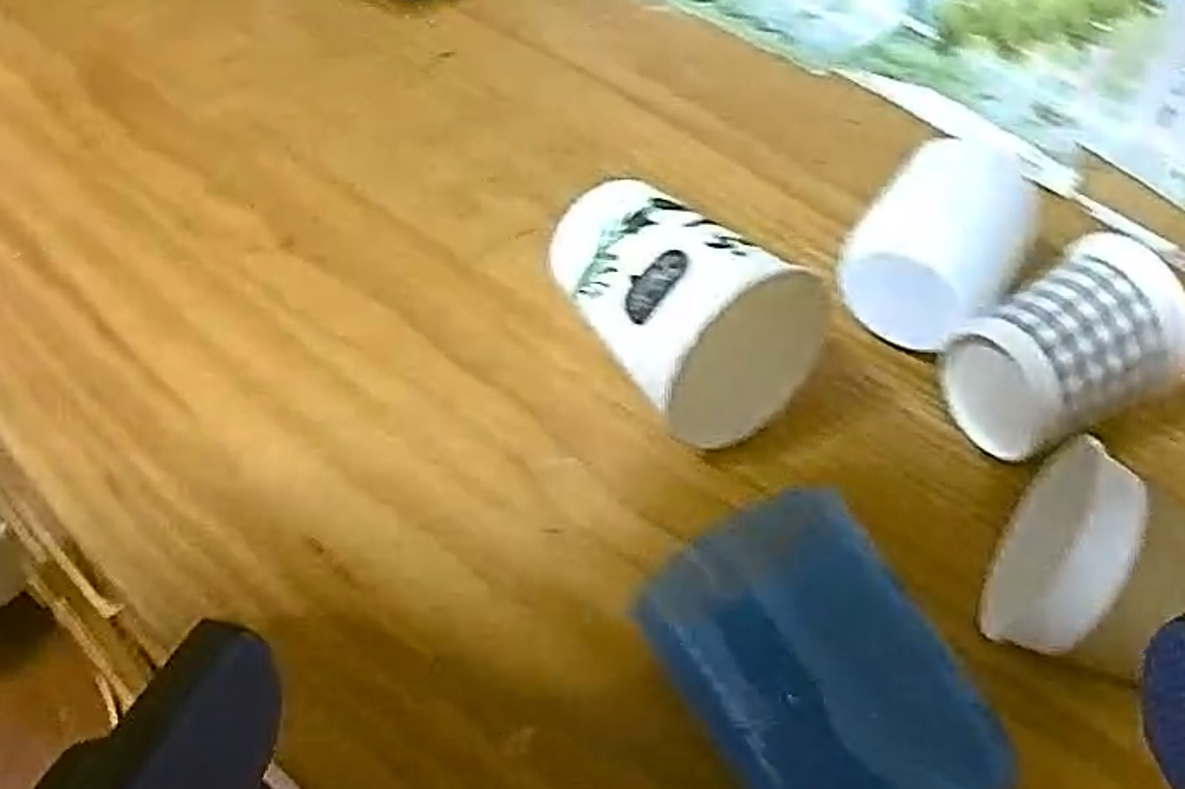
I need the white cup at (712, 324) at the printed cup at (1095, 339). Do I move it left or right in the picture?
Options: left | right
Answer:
right
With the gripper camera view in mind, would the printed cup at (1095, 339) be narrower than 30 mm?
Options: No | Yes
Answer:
No
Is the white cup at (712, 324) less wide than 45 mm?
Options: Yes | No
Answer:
No
